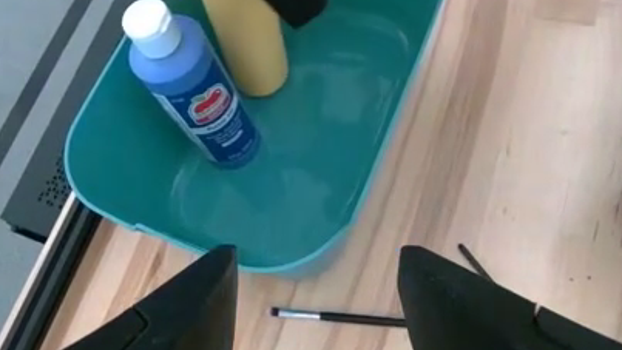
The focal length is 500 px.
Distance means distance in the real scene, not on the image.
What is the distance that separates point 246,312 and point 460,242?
0.163 metres

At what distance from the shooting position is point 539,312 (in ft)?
0.244

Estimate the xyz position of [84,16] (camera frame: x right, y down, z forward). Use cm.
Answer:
(-78.1, -54.7, 167.0)

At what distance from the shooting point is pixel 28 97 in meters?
1.570

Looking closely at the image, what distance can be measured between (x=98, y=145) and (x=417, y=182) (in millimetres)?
231

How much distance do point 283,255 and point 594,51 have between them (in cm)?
29.0

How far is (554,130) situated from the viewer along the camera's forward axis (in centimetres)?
38.6

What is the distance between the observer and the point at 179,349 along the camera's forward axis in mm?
65

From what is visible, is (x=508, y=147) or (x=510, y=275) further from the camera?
(x=508, y=147)

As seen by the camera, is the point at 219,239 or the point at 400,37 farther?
the point at 400,37

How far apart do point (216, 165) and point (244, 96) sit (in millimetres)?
72

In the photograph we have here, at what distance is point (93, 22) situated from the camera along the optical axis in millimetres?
1655

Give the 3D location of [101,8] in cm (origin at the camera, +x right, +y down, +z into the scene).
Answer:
(-72.1, -57.1, 167.0)

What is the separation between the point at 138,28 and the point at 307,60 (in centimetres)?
19.3

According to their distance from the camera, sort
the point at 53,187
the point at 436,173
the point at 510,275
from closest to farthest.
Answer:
the point at 510,275
the point at 436,173
the point at 53,187

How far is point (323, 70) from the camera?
433 millimetres

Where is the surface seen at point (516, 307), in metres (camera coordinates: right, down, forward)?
(0.030, 0.020, 0.076)

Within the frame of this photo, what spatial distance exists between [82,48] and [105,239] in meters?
1.431

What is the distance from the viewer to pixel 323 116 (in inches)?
16.41

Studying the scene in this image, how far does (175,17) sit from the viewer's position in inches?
11.67

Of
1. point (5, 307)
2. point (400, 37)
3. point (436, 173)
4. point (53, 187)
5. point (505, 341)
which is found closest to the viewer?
point (505, 341)

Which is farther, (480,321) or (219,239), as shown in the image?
(219,239)

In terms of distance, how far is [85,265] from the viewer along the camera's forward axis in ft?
1.303
